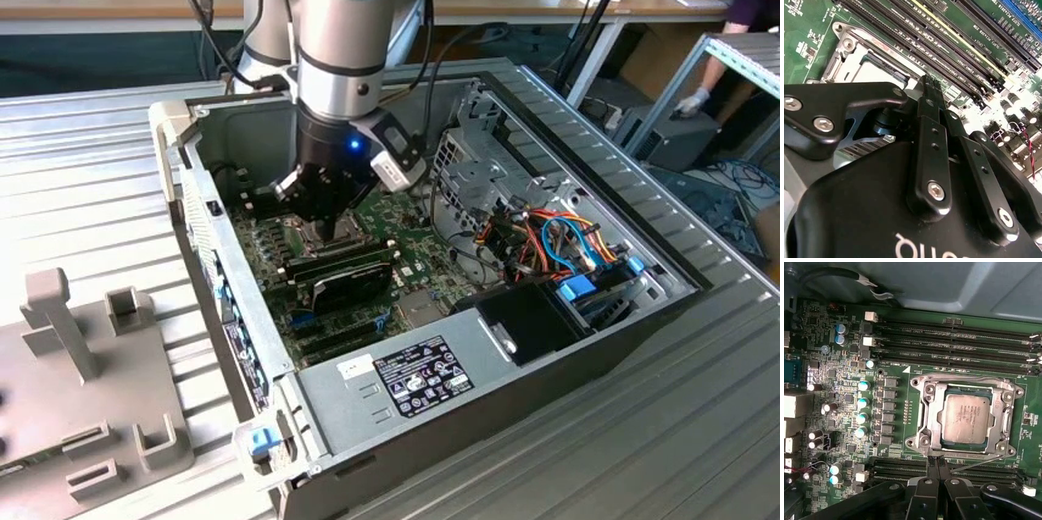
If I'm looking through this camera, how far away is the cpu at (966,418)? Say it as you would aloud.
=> Nineteen centimetres.
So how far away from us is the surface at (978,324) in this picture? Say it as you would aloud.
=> Nineteen centimetres.
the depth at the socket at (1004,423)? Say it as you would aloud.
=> Nineteen centimetres.
